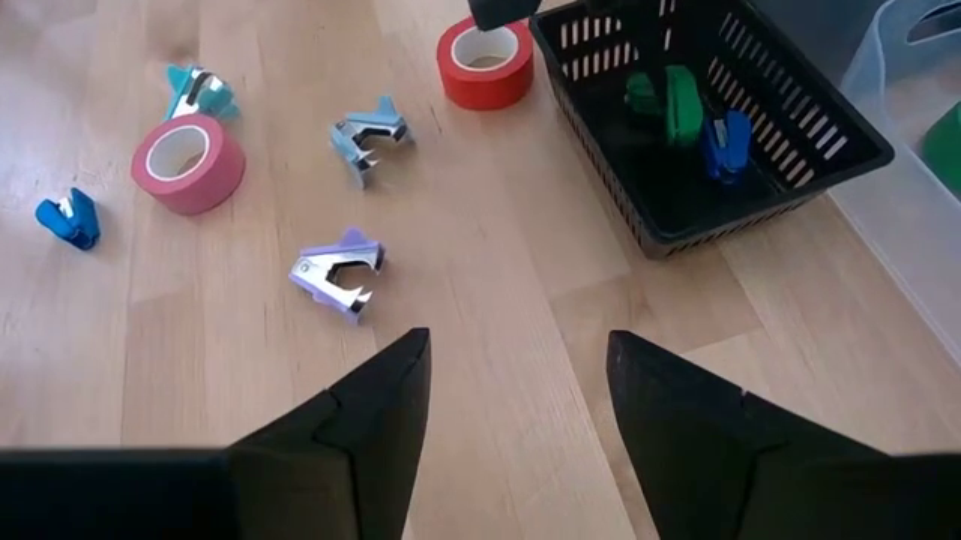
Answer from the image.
Suppose this picture is shown in a mirrored, selfie-style preview. Does the red tape roll at pixel (487, 63) appear on the left or right side of the pink-red tape roll at pixel (189, 162)? Answer: left
Rotate the picture so its left edge becomes the top. Is the pink-red tape roll at pixel (189, 162) now above or below the red tape roll at pixel (487, 63)? Answer: above
Nudging the small blue stapler at pixel (71, 218) sideways with fingers on its left side in the camera's view: toward the gripper or away from the gripper? Answer: toward the gripper
